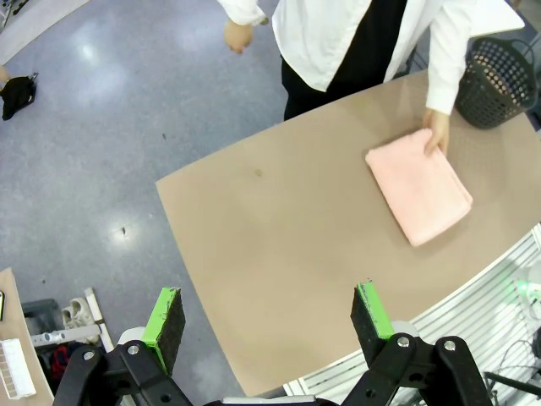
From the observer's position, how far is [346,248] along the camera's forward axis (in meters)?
0.713

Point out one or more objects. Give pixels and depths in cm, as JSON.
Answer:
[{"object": "towel", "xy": [418, 185], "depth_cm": 68.2}]

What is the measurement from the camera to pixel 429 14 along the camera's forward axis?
593 mm

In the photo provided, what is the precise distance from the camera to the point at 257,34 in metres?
1.947

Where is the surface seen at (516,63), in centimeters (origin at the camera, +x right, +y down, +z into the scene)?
(75.2, -44.0, 63.4)

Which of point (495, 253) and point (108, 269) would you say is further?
point (108, 269)

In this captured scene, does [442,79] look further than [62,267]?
No

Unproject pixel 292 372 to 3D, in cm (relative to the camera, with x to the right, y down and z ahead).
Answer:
(5.5, 38.8, 65.3)

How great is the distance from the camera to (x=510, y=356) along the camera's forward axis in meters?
0.726

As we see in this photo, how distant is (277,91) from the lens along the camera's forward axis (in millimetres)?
1821

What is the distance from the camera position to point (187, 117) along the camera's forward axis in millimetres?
1810

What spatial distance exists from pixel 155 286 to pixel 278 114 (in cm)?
122.1

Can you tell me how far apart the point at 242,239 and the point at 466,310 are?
0.723m

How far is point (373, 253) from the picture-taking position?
0.706 m

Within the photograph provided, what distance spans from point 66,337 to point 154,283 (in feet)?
1.965

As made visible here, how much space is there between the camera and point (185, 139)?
177.5 cm

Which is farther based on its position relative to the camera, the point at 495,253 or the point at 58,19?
the point at 58,19

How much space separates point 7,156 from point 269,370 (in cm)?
264.4
